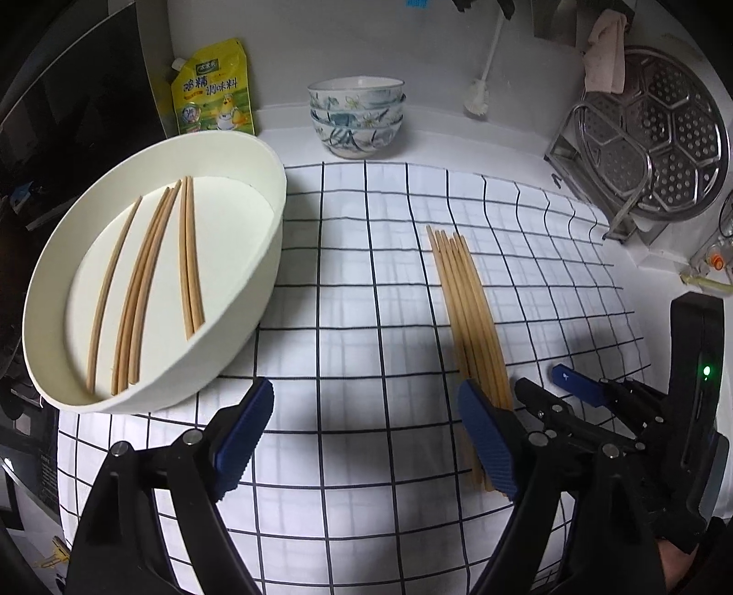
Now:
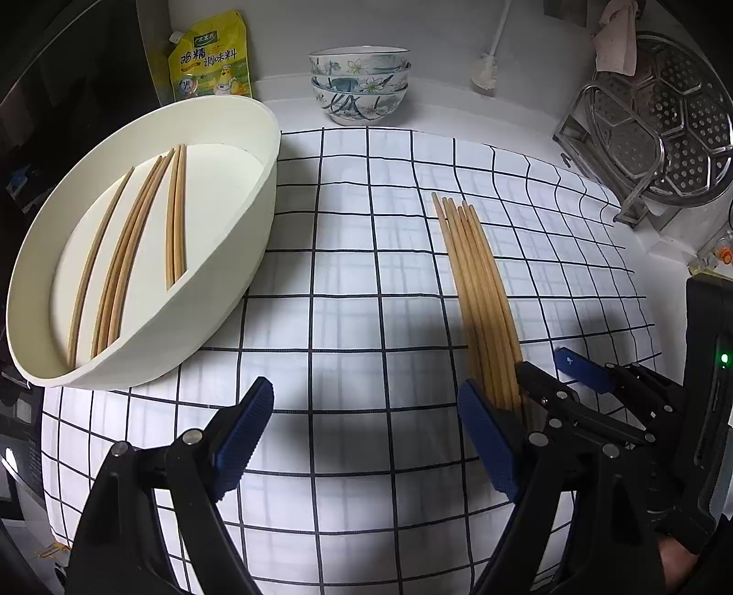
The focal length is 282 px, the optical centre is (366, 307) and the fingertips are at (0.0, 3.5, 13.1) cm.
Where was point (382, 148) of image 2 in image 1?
[379, 182]
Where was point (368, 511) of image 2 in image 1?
[372, 518]
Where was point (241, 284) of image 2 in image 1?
[255, 317]
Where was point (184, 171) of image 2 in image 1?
[192, 203]
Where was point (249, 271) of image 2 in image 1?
[261, 307]
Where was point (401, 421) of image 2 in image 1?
[400, 439]
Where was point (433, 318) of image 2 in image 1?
[428, 346]
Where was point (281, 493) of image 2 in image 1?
[295, 504]
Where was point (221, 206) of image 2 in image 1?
[230, 242]
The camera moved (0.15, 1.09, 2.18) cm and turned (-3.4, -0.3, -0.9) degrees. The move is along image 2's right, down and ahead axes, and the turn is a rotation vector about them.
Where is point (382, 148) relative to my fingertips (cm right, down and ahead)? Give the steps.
Same point in image 1: (379, 182)
Lens distortion: too large to triangulate
Estimated depth: about 26.0 cm
Right of the camera: about 1.7 cm
Down from the camera: about -16.7 cm
From the fingertips = (right, down, depth) - fingertips = (1.7, -16.7, 26.0) - (0.0, 3.5, 13.1) = (1.7, -20.2, 12.9) cm
Would closing now pinch that exact spot? no
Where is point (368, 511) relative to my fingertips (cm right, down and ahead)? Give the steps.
Same point in image 1: (372, 518)
Lens distortion: too large to triangulate
Estimated depth: about 13.6 cm
Right of the camera: about 0.1 cm
Down from the camera: about 12.2 cm
From the fingertips = (right, down, depth) - fingertips = (0.1, 12.2, 13.6) - (0.0, 3.5, 13.1) = (0.1, 8.7, 0.5) cm
Would closing now pinch that exact spot? no
